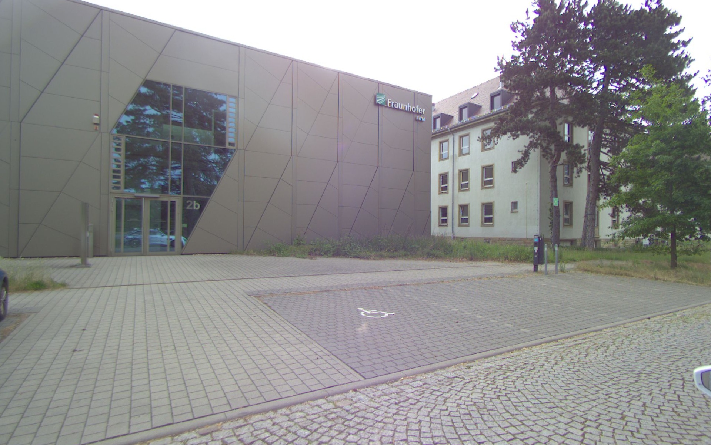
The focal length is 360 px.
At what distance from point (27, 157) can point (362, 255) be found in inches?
536

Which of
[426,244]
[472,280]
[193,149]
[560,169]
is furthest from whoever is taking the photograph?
[193,149]

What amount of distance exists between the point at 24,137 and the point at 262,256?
32.1 ft

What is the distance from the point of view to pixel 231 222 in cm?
1762

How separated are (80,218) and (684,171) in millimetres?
21843

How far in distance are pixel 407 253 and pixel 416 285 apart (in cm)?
791

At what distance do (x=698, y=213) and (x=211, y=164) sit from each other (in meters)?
43.3

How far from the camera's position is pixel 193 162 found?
35.4 m

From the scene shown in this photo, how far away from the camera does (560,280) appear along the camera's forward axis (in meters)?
11.5

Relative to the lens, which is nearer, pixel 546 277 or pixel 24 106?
pixel 546 277

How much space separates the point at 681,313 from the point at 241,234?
16.2 m

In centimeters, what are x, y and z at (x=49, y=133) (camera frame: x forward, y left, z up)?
(1412, 1195, 341)

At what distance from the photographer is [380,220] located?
72.6ft

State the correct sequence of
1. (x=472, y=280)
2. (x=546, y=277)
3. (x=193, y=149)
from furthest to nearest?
1. (x=193, y=149)
2. (x=546, y=277)
3. (x=472, y=280)

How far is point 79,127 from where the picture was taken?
14606mm

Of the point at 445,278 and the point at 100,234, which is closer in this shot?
the point at 445,278

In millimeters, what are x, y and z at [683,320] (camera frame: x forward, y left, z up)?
(6511, -5817, -1639)

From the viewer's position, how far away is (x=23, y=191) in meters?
13.7

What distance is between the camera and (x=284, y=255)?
16.1 metres

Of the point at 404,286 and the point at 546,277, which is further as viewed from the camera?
the point at 546,277

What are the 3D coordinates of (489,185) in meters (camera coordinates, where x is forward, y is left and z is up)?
(34.37, -12.36, 3.57)

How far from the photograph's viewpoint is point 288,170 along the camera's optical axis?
62.8 feet

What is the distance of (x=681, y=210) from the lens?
547 inches
